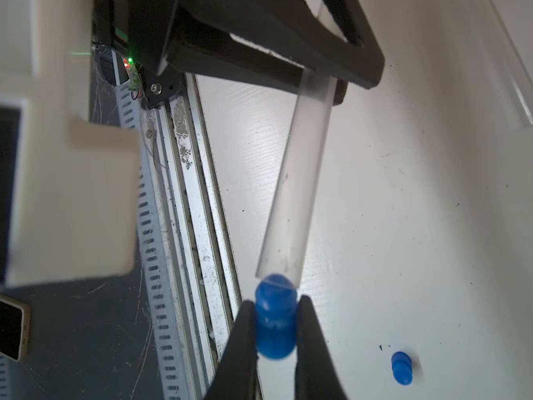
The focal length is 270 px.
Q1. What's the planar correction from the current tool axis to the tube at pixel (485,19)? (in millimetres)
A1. 174 mm right and 90 mm up.

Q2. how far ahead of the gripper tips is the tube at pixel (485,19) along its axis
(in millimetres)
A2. 182 mm.

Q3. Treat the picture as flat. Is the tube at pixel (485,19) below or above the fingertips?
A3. Above.

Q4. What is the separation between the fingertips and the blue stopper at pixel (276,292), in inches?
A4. 0.6 in.

